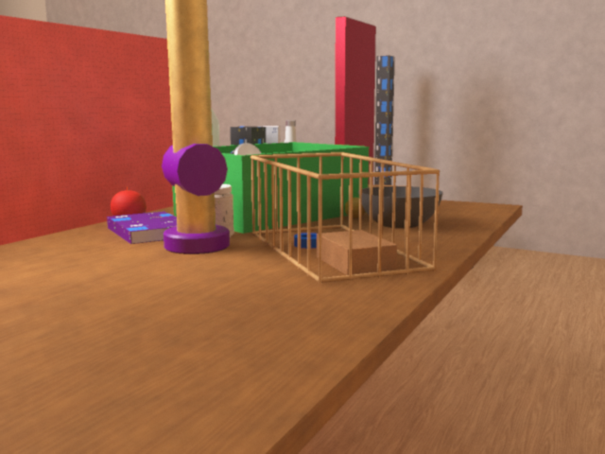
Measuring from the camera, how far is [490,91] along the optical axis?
3.874 meters

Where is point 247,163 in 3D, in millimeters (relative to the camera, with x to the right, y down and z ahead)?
(-119, -138, 1328)

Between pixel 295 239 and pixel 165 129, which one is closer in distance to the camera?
pixel 295 239

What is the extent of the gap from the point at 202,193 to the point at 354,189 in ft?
1.703

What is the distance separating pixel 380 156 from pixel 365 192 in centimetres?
225.7

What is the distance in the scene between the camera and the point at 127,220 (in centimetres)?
136.0

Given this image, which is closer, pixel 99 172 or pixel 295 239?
pixel 295 239

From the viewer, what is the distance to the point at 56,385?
61.9 cm

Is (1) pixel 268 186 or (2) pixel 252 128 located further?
(2) pixel 252 128

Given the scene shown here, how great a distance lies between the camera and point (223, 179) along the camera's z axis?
116.6 cm

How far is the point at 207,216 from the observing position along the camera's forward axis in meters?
1.182

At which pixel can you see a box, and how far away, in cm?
[359,252], 100.8 cm

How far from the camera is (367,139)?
301.6cm

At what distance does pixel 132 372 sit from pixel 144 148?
1.392 meters

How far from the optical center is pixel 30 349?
71.1 cm

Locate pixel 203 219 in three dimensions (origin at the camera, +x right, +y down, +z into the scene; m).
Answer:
(-0.189, -0.014, 1.178)

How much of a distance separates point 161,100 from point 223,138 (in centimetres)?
310.1

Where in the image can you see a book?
[142,226]

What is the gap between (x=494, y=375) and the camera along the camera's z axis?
82.76 inches
